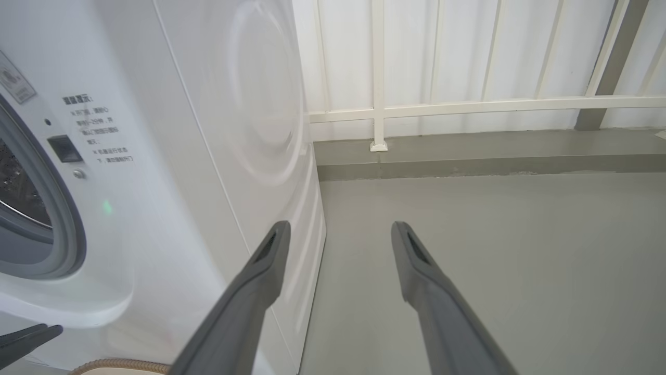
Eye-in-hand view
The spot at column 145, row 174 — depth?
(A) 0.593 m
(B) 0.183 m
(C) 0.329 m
B
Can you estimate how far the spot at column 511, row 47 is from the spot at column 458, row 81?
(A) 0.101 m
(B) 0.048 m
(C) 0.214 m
C
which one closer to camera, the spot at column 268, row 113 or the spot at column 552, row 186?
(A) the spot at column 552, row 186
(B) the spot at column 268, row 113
B
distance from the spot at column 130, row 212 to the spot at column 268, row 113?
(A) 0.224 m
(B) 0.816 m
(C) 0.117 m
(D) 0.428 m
A
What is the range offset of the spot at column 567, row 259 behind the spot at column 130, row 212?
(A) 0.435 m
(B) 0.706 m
A
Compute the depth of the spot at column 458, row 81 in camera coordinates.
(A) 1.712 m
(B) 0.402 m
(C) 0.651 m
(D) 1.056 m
D
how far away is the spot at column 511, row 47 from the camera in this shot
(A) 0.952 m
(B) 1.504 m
A
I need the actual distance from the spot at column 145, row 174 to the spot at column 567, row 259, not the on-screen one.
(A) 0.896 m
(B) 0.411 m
A
